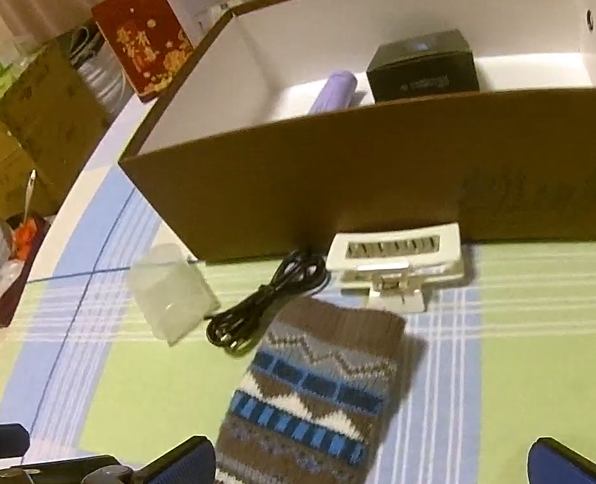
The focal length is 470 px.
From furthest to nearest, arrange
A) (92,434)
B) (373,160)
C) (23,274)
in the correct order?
(23,274) > (92,434) > (373,160)

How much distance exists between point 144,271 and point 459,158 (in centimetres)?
29.0

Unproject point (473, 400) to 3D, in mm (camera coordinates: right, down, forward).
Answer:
(96, 86, 241)

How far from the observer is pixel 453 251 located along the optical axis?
28.0 cm

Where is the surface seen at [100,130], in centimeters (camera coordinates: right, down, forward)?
(-62.9, -36.9, 141.2)

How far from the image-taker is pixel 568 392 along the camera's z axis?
0.725 feet

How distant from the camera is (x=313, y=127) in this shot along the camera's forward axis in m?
0.259

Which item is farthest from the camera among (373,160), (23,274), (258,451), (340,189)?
(23,274)

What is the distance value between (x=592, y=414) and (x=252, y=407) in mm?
193

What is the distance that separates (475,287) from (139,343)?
0.856 feet

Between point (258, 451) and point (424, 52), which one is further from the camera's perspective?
point (424, 52)

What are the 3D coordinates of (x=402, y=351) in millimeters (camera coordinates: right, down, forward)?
(62, 65, 279)

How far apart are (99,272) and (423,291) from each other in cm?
32.0

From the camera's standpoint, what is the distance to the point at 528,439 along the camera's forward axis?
0.701ft

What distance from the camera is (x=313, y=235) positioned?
33.8 centimetres

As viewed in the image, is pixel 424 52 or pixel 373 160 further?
pixel 424 52

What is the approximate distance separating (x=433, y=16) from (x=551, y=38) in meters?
0.117

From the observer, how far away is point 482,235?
0.298 m

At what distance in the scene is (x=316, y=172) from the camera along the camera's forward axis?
288 mm

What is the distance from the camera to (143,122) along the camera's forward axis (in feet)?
1.125

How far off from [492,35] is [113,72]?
1380mm

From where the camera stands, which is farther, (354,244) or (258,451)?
(354,244)

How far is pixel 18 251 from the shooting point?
1.043 metres
